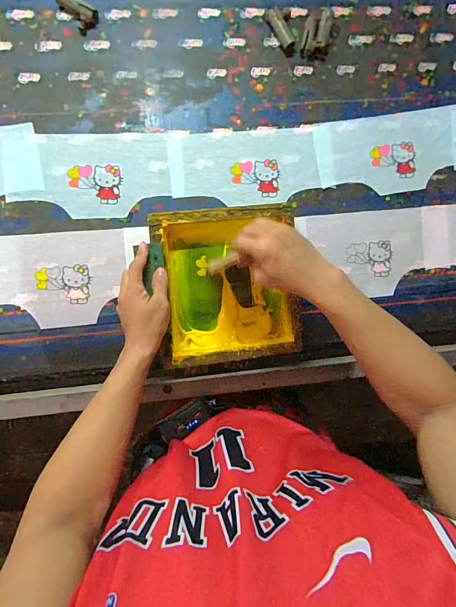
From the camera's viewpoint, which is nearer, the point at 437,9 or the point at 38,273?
the point at 38,273

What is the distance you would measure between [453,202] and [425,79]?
0.223 meters

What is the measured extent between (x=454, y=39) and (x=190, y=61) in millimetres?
474

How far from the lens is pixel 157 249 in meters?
0.524

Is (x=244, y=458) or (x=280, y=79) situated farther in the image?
(x=280, y=79)

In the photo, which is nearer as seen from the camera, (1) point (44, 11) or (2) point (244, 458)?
(2) point (244, 458)

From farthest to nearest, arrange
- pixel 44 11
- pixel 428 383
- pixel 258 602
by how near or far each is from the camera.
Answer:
pixel 44 11, pixel 428 383, pixel 258 602

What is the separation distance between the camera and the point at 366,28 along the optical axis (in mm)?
609

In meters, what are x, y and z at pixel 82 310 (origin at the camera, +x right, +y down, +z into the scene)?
(-0.240, 0.012, 0.572)

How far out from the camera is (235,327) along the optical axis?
594mm

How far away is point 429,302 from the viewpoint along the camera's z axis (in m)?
0.619

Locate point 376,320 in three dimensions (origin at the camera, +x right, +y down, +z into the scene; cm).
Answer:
(18.0, 2.1, 42.2)

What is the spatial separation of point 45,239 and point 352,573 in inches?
22.63

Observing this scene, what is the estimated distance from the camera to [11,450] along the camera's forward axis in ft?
2.158

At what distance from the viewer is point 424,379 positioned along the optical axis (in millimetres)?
400

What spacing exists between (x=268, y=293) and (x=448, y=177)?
388 mm

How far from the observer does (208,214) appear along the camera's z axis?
0.547 meters

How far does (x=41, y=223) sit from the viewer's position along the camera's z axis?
55.9 cm

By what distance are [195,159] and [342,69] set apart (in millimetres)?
306

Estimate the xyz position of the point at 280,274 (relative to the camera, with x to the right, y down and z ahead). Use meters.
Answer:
(0.065, -0.036, 0.429)

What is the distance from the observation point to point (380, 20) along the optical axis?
2.001ft

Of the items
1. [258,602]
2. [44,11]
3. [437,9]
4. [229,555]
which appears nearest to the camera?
[258,602]

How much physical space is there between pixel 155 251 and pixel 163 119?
23.5 centimetres
